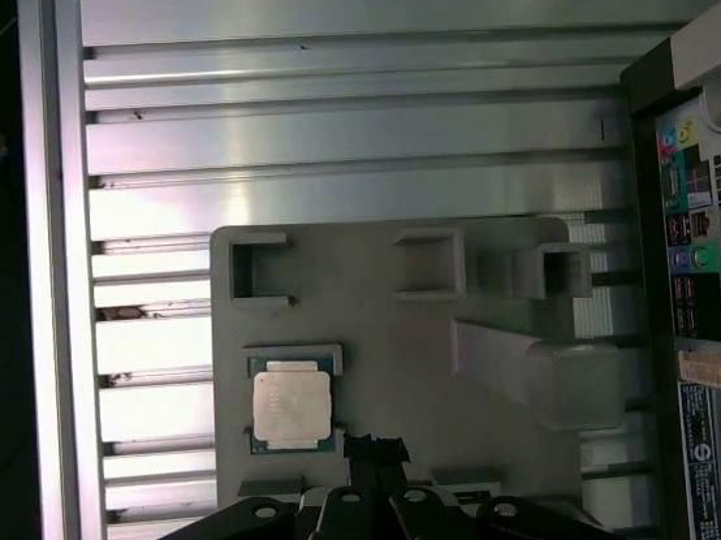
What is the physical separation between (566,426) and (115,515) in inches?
10.48

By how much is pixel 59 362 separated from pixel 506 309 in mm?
270

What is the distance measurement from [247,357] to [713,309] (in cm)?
25.4

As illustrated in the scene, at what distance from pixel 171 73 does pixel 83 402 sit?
0.205 m

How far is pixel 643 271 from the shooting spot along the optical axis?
311mm

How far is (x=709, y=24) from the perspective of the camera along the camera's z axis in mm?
249

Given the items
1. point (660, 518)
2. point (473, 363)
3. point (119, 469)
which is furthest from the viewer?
point (660, 518)

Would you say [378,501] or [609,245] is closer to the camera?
[378,501]

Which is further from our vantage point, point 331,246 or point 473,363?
point 331,246

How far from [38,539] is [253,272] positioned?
1136mm

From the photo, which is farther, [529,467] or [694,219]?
[529,467]

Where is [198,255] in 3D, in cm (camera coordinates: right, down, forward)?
(-9.7, -0.9, 30.6)

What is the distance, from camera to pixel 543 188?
12.78 inches

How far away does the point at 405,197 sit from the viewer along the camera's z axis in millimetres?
317

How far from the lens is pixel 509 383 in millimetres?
215

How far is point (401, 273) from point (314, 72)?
0.446ft

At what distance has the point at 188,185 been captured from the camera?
30.6 centimetres

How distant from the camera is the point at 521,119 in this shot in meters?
0.325

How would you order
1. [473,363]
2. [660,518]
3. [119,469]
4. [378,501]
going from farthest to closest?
[660,518]
[119,469]
[473,363]
[378,501]

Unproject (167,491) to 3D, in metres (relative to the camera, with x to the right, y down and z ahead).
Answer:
(-0.115, 0.131, 0.302)

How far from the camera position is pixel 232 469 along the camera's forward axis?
0.974 feet

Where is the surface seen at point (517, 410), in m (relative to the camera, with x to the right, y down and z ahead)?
(0.094, 0.085, 0.314)

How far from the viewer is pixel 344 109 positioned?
12.45 inches
